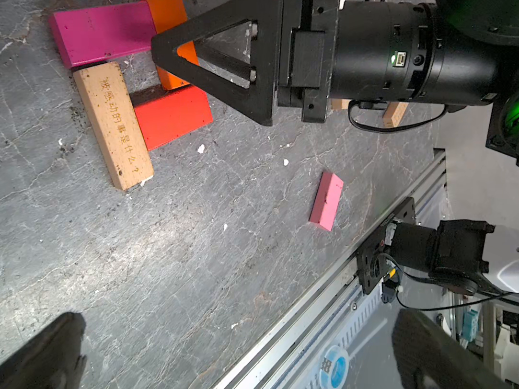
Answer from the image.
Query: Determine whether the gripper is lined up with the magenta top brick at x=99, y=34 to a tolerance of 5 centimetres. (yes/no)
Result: No.
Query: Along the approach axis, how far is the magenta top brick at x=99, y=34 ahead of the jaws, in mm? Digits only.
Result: 143
